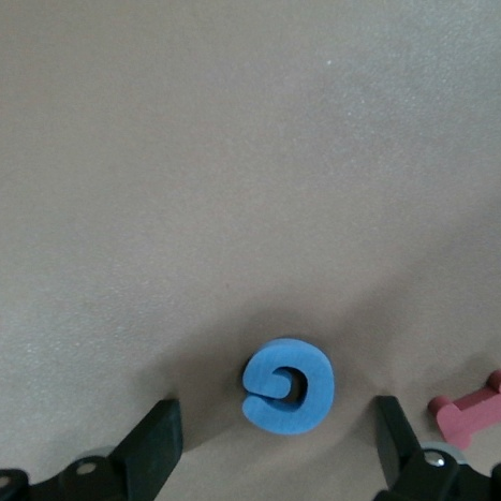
Input: For alignment with the blue letter at (289, 385), what lateral step should the arm take? Use centimetres. Just the number. Count right as positive.
Output: +0.6
Input: up/down in my cam frame to face the blue letter at (289, 385)
Output: up
Input: Depth to the blue letter at (289, 385), please. Use centimetres. Just the number.
Output: 14.1
